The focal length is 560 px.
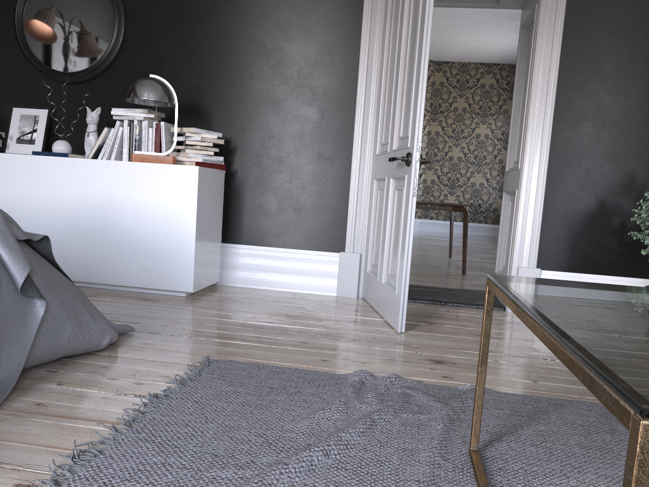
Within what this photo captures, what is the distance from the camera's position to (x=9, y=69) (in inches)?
176

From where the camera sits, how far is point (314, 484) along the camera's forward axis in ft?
4.85

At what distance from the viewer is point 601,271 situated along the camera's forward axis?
4.02 metres

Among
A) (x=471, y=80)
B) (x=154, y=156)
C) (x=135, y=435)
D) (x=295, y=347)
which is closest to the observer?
(x=135, y=435)

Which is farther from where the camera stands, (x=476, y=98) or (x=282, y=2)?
(x=476, y=98)

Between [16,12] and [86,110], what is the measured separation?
35.4 inches

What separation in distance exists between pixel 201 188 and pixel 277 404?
2.10m

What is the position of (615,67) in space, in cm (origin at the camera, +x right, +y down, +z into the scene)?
(201, -129, 387)

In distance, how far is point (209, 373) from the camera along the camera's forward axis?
89.9 inches

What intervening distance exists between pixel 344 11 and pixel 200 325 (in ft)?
8.26

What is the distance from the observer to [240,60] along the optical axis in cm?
422

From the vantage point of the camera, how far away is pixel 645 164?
391cm

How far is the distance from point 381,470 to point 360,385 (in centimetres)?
66

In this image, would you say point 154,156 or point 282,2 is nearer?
point 154,156

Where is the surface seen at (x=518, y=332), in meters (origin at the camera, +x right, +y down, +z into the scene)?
(1.20, 0.48, 3.47)

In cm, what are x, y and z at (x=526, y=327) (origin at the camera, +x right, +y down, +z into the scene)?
(130, 47, 362)

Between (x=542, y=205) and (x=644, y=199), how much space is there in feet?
2.26

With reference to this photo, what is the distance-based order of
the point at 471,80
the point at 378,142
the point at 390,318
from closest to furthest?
the point at 390,318 → the point at 378,142 → the point at 471,80

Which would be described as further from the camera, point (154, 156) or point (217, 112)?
point (217, 112)

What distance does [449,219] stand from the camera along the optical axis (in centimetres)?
1299

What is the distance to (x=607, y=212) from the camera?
3972mm

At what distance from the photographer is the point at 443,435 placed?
1819 millimetres

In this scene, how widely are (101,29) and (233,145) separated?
1353mm
